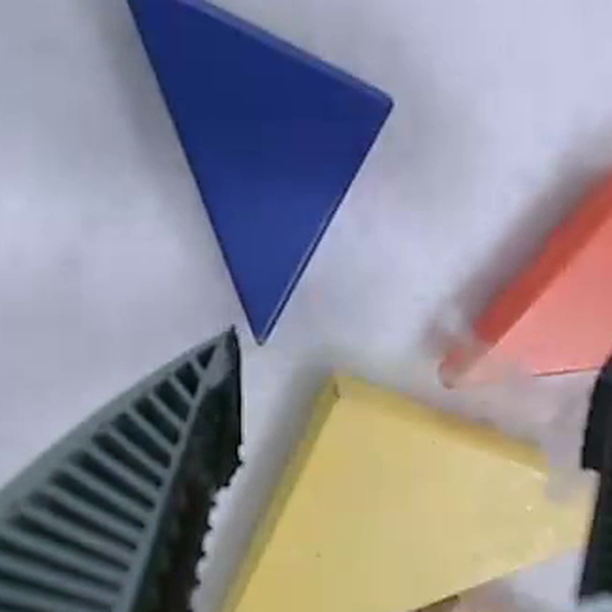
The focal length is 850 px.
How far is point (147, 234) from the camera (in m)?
0.146
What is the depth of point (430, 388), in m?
0.157
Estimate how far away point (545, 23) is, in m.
0.140
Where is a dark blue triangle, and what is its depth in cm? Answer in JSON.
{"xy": [253, 134], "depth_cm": 13.5}
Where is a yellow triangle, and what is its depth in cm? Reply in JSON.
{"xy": [405, 511], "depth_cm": 15.4}
